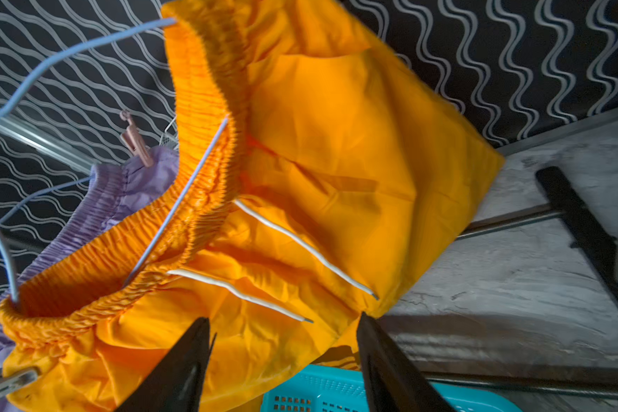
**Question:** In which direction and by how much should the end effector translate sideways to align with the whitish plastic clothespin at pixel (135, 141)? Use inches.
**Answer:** Left: 8.7 in

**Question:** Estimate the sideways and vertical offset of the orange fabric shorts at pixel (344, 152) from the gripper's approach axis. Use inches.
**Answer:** Right: 2.2 in, up: 0.8 in

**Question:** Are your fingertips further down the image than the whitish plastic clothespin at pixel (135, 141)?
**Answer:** Yes

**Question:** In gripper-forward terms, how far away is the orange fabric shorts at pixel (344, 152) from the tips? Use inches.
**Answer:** 6.5 in

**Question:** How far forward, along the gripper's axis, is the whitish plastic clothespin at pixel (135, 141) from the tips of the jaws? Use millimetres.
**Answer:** 275 mm

